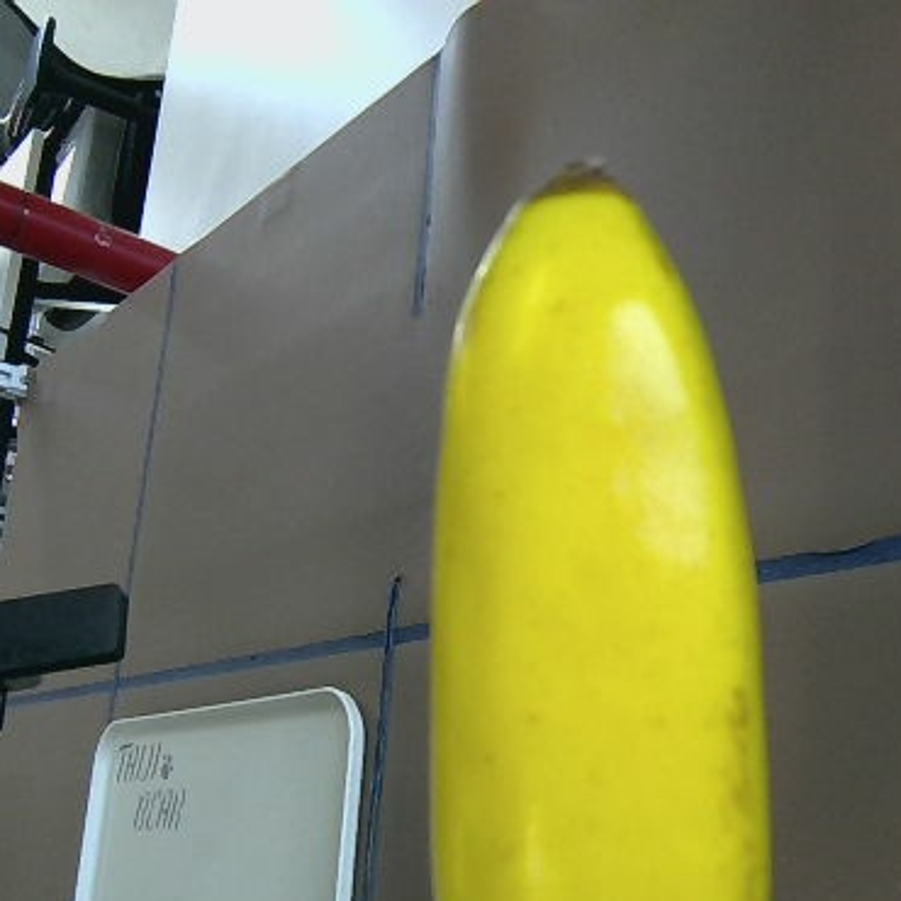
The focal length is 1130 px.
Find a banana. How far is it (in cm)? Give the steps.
Position in the image: (597, 675)
Edge pixels: (434, 668), (760, 668)
Apparent size = 760 - 434 = 326 px
True size ~ 3.5 cm
Distance = focal length * true size / apparent size = 1130 * 3.5 / 326 = 12.1 cm
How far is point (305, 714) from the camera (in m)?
0.713
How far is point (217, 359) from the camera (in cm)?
93.8
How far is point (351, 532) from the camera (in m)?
0.719
